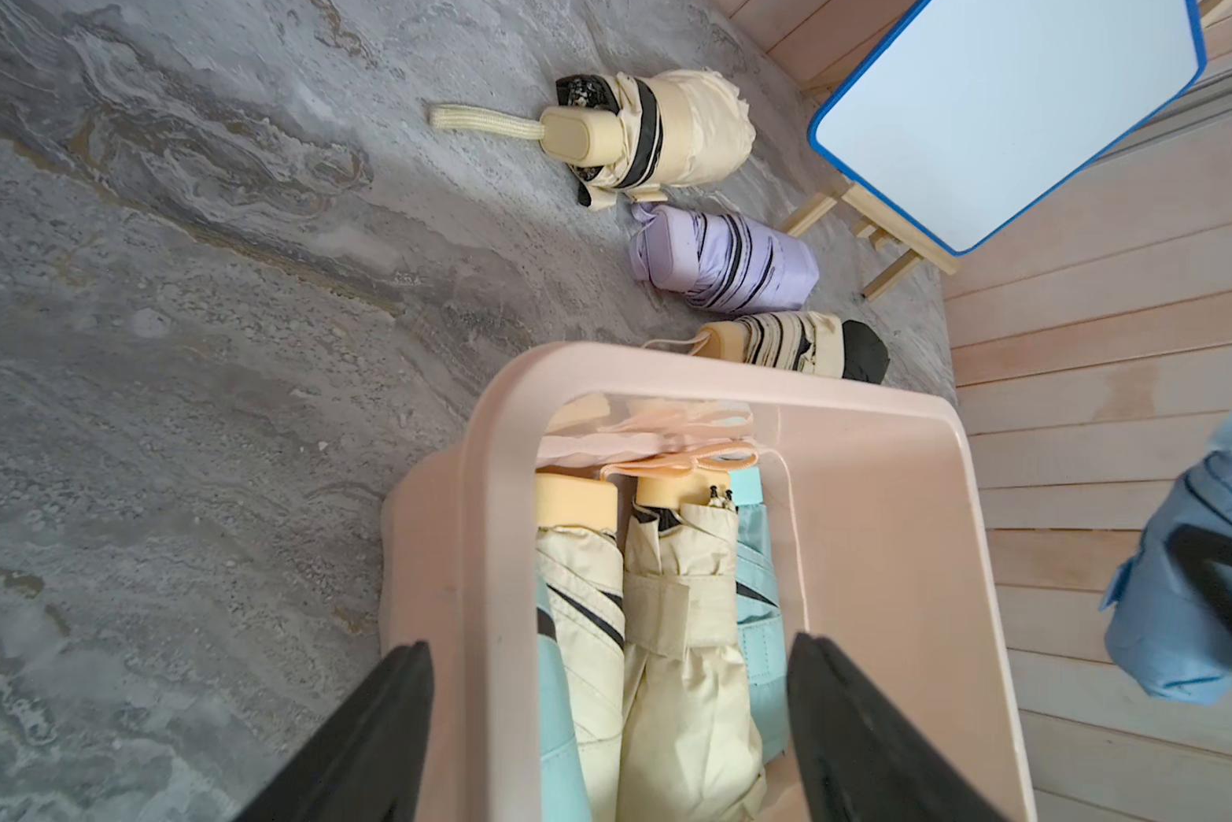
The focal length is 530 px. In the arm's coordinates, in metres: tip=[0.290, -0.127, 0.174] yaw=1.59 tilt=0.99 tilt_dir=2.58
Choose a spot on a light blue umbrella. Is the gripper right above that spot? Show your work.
Light blue umbrella: at (1189, 631)
Spot straight below the gripper: (356, 594)
Gap right in the image ≈ 0.356 m
Gap up in the image ≈ -0.026 m
Image right, in the arm's axes = (cos(yaw), sin(yaw)) = (cos(1.59), sin(1.59)) = (-0.019, 1.000)
Image up, in the arm's axes = (-sin(yaw), cos(yaw)) = (-1.000, -0.019)
Move = gap right × image right + gap up × image up = 0.356 × (-0.019, 1.000) + (-0.026) × (-1.000, -0.019) = (0.019, 0.356) m
Goal = tip + move = (0.290, -0.127) + (0.019, 0.356) = (0.309, 0.229) m
Length of the move = √(0.019² + 0.356²) = 0.357 m
Lined up (within 0.02 m)? 0.357 ≥ 0.02, so no
